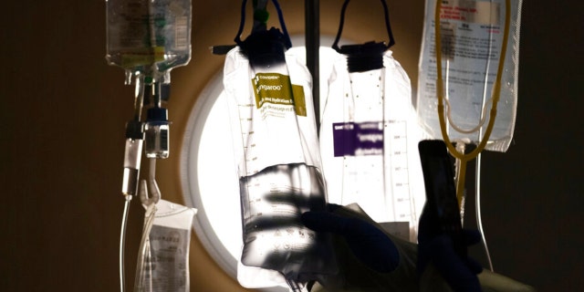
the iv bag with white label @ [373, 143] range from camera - 1464 mm.
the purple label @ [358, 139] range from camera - 1464 mm.
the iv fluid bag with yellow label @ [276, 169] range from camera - 1344 mm.
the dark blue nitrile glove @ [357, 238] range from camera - 1249 mm.
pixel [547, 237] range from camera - 1688 mm.
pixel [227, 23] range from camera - 1601 mm.
